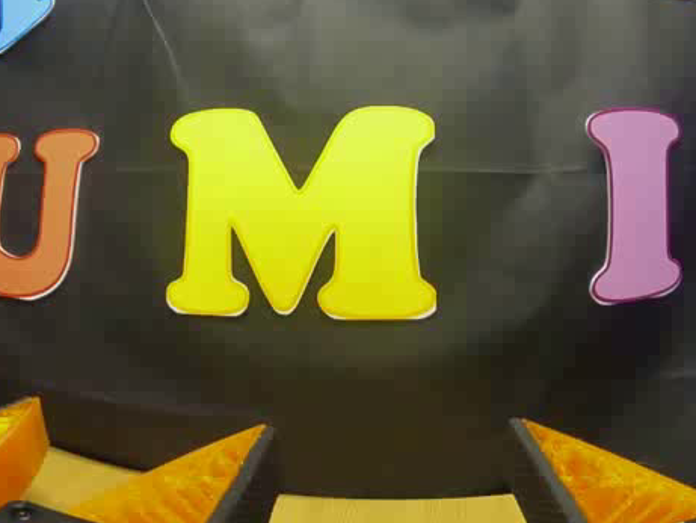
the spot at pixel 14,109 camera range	25.3 in.
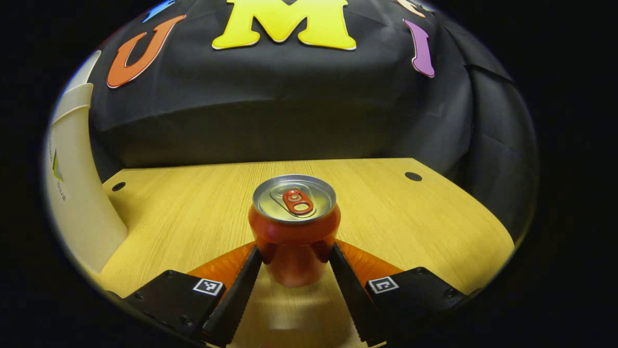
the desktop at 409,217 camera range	9.4 in.
